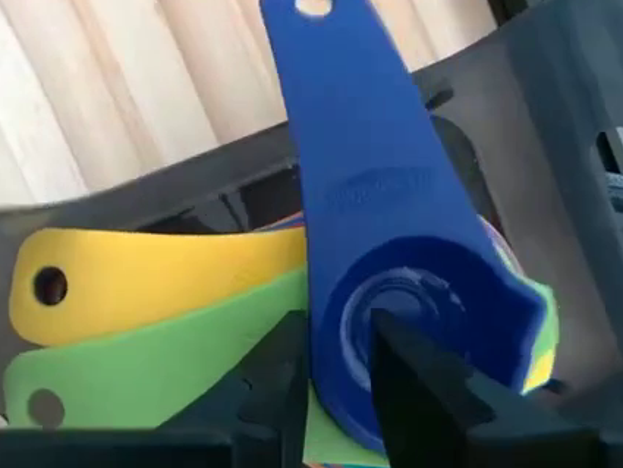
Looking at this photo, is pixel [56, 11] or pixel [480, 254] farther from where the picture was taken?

pixel [56, 11]

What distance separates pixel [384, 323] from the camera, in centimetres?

9.7

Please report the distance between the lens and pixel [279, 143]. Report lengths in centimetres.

18.1

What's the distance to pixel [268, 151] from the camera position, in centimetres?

18.1

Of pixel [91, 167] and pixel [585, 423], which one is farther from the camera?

pixel [585, 423]

